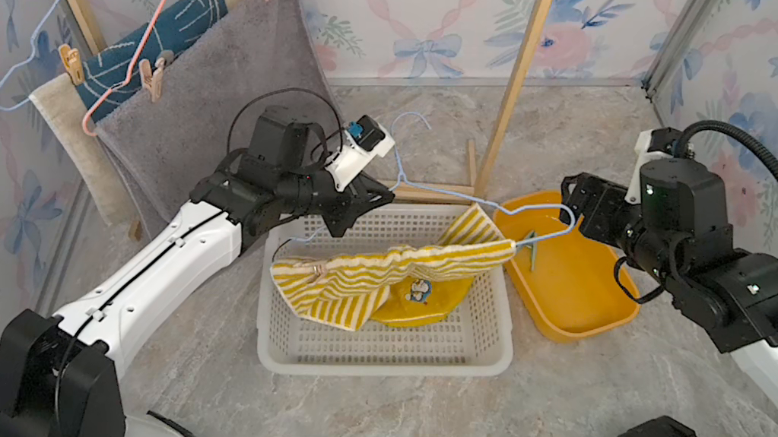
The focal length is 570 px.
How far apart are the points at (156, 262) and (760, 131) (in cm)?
99.0
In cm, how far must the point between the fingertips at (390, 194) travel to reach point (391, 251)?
8.4
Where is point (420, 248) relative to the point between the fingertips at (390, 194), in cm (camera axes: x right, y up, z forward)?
3.4, -6.2, -6.3
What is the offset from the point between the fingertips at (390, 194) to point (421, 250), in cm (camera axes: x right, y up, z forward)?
3.5, -6.4, -6.4
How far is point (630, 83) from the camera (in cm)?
126.0
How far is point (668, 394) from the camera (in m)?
0.84
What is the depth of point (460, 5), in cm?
112.6
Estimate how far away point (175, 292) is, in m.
0.50
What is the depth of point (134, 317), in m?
0.46
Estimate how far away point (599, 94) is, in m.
1.22
